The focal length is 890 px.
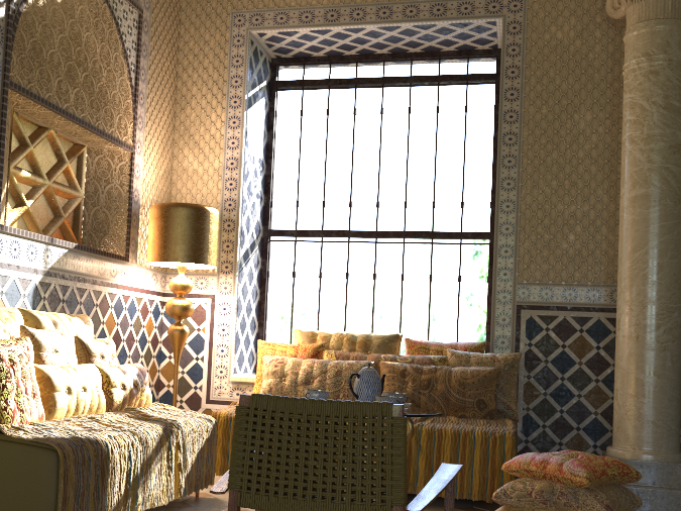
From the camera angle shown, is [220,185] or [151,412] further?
[220,185]

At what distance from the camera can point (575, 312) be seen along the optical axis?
9.28 metres

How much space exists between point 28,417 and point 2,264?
162 centimetres

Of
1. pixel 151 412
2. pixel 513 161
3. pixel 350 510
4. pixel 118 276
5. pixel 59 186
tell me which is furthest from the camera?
pixel 513 161

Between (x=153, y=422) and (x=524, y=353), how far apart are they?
413cm

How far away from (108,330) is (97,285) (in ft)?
1.74

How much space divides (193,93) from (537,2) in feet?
12.8

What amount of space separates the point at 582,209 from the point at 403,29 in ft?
9.25

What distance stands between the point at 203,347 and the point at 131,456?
3879 millimetres

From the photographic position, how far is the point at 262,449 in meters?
3.19

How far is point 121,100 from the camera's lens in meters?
8.96

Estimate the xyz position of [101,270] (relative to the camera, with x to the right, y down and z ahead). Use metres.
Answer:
(-2.33, 0.14, 8.58)

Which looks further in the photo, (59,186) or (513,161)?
(513,161)

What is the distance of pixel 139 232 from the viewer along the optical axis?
9.47 metres

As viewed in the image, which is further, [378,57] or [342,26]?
[378,57]

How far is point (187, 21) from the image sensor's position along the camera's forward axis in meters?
10.5

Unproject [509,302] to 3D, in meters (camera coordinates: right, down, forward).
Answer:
(1.75, 0.49, 9.41)

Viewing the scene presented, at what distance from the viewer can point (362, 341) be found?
9.40 metres

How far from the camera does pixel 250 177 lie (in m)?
10.5

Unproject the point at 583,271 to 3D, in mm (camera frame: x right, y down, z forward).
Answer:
(2461, 167, 9312)

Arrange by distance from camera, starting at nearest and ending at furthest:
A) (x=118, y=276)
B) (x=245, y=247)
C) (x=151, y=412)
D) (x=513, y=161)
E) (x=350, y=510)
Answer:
(x=350, y=510) < (x=151, y=412) < (x=118, y=276) < (x=513, y=161) < (x=245, y=247)

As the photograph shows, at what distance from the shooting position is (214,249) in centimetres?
925

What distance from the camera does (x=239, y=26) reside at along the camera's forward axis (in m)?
10.3
